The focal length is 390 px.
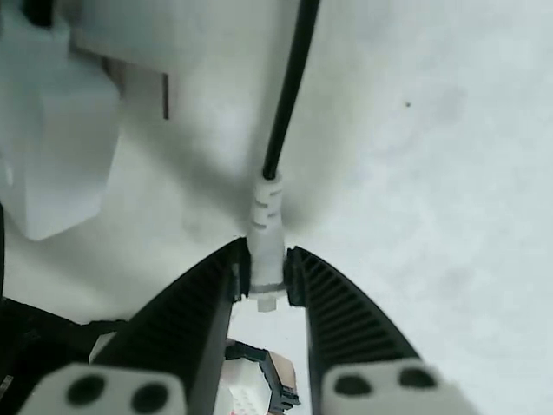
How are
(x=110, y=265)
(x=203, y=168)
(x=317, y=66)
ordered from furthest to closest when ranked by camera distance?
(x=110, y=265) → (x=203, y=168) → (x=317, y=66)

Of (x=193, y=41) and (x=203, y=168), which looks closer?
(x=193, y=41)

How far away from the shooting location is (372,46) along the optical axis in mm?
80

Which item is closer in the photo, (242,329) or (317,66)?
(317,66)

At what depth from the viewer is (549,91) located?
8.0cm

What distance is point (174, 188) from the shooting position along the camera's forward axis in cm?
12.4

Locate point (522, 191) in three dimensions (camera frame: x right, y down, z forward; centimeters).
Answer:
(6.1, -0.4, 9.9)

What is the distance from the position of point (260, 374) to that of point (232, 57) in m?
0.172

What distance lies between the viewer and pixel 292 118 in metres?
0.096

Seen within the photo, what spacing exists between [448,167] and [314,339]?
0.053 metres

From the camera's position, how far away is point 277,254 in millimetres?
122

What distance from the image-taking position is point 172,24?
85mm

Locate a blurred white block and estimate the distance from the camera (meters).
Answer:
(51, 129), 0.078 meters

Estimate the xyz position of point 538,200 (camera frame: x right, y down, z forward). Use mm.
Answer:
(66, -2, 100)

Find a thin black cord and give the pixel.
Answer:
(290,85)

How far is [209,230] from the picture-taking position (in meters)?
0.136

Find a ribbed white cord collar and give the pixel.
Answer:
[264, 229]

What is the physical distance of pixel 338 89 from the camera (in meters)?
0.089

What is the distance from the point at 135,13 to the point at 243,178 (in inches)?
1.95

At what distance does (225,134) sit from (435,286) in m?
0.087
